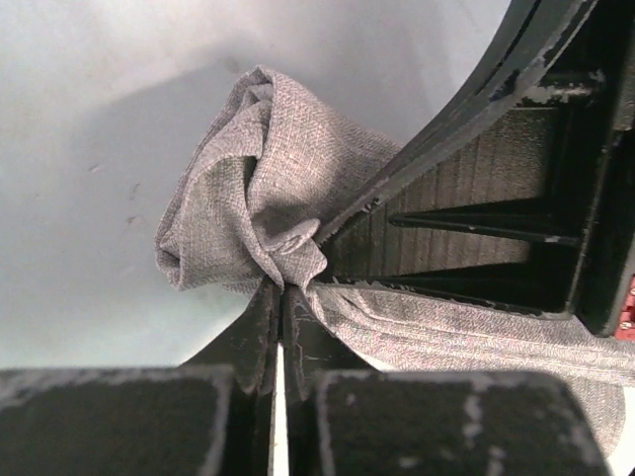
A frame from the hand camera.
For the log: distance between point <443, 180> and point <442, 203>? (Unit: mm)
7 mm

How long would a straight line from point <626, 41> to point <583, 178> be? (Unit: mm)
32 mm

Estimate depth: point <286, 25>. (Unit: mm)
159 mm

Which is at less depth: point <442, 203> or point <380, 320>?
point <442, 203>

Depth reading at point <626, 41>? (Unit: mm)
99 mm

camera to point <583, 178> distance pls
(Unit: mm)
114 mm

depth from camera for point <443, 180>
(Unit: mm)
125 mm

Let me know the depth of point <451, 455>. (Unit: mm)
31 mm

